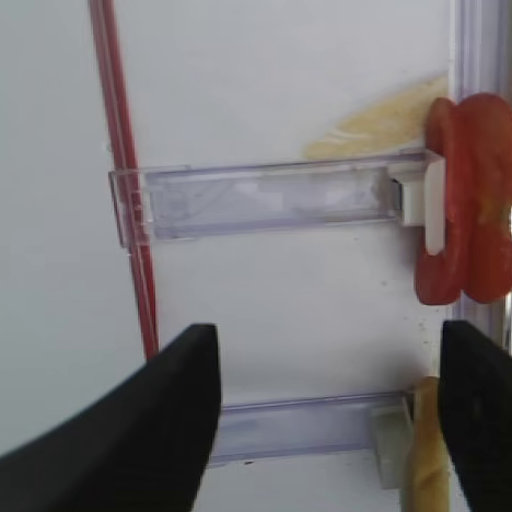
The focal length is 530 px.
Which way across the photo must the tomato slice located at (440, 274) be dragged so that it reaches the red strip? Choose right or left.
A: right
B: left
B
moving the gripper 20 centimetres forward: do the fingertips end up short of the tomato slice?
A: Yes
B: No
B
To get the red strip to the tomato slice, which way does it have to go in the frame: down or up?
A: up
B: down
B
